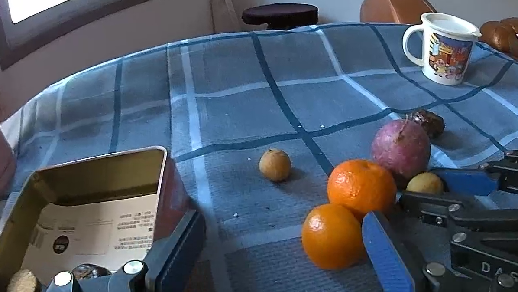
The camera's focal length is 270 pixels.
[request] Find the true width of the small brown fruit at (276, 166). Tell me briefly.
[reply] Close to 2.5 cm.
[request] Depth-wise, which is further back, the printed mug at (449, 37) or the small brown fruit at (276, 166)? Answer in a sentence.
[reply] The printed mug is the farther one.
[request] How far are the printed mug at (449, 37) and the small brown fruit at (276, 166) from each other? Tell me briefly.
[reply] Close to 31.0 cm.
